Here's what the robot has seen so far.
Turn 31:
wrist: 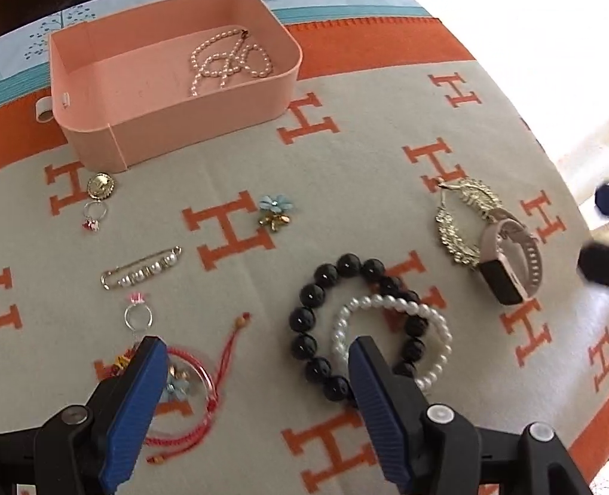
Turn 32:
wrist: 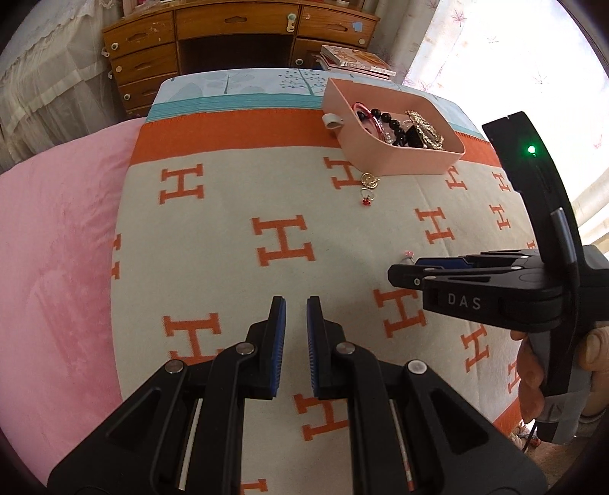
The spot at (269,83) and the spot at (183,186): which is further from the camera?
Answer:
The spot at (269,83).
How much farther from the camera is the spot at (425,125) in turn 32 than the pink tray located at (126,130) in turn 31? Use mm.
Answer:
77 millimeters.
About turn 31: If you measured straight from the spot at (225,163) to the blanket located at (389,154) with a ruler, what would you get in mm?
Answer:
125 millimeters.
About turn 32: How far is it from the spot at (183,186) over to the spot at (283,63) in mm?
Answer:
1037 millimeters.
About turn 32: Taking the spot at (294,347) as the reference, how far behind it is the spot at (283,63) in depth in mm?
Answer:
721 millimeters.
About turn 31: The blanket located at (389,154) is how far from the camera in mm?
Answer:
276 millimeters.
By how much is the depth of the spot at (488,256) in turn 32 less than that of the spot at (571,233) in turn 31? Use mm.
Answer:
151 millimeters.
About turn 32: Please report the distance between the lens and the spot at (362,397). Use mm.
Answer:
53 millimeters.
